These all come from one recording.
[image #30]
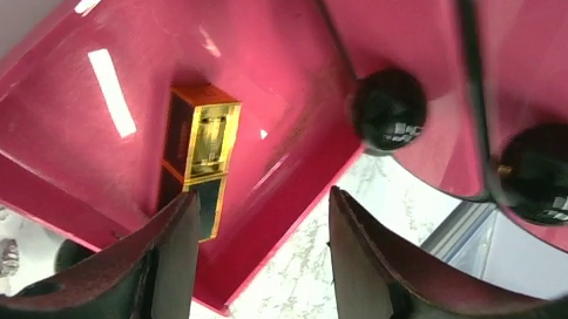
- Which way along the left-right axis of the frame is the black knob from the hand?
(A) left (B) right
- (B)
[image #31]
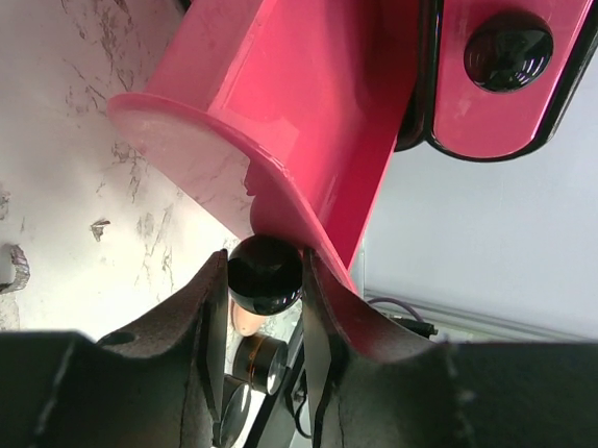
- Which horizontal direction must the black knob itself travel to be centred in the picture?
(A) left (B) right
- (A)
